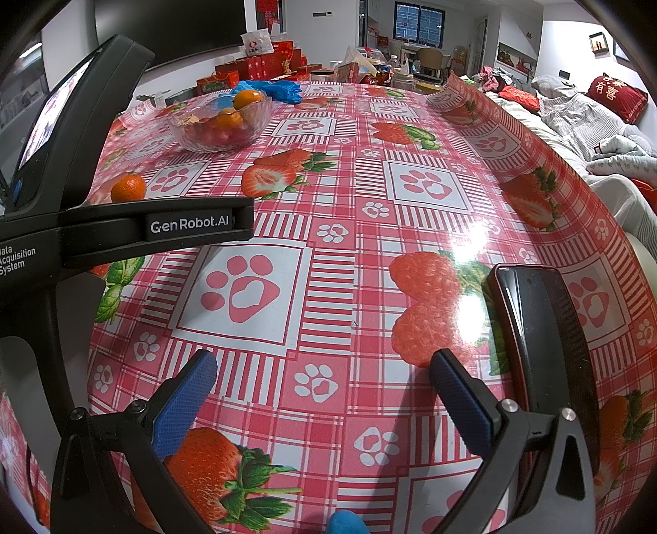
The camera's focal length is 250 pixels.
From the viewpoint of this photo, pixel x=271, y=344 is 12.0 cm away.
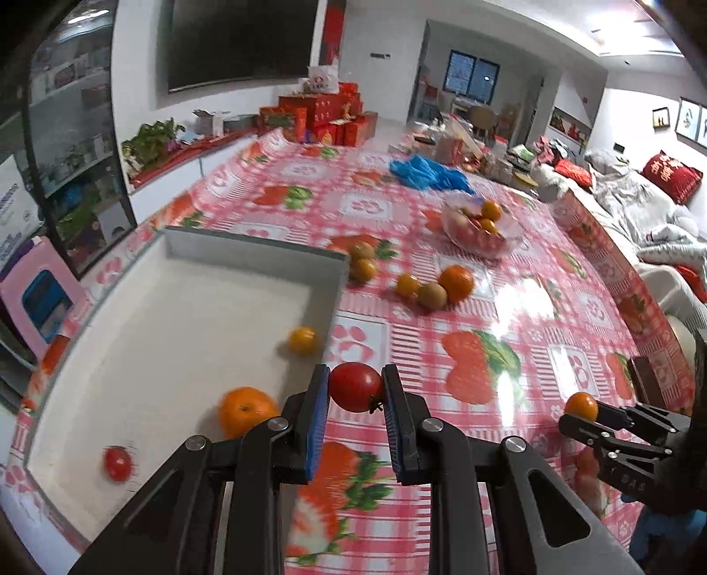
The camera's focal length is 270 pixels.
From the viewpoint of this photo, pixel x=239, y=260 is 25.7 cm away.
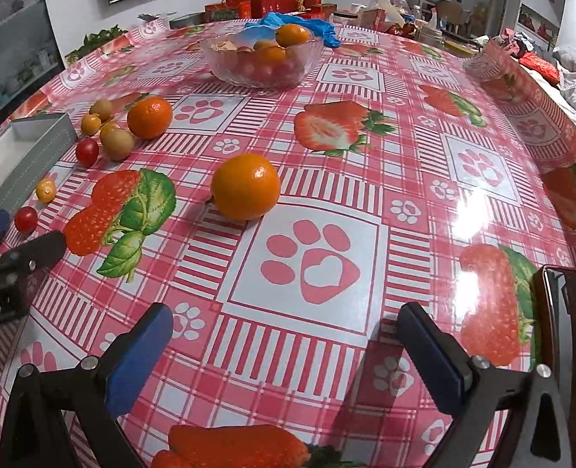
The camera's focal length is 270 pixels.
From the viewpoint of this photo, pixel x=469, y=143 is 19.9 cm away.
